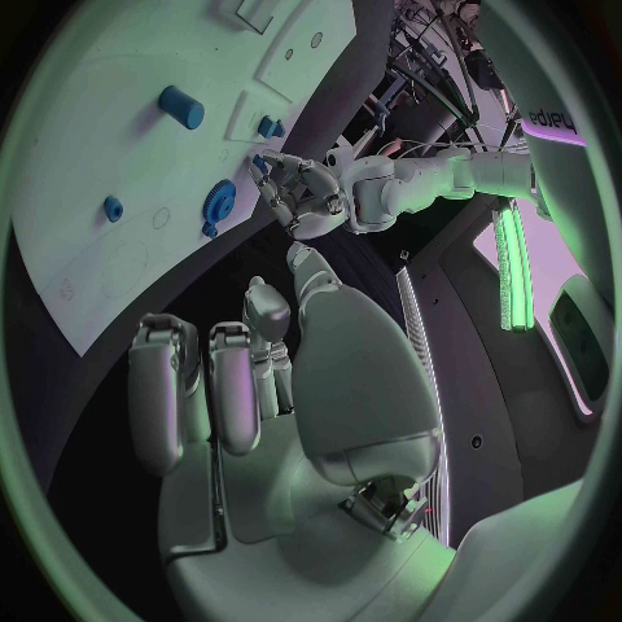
The point at (209, 153) and the point at (170, 153): which of them is farther from the lens? Use a full sentence. As for the point at (209, 153) and the point at (170, 153), the farther away is the point at (209, 153).
How much larger is the depth of the point at (290, 115) than that of the point at (166, 233) in centimetres? Use a full sentence. The point at (290, 115) is more remote from the camera than the point at (166, 233) by 5.9 cm.
Report the depth value at the point at (217, 197). Give it in centimetres. Use a full sentence. The distance between the lens and the point at (217, 197) is 21.4 cm.
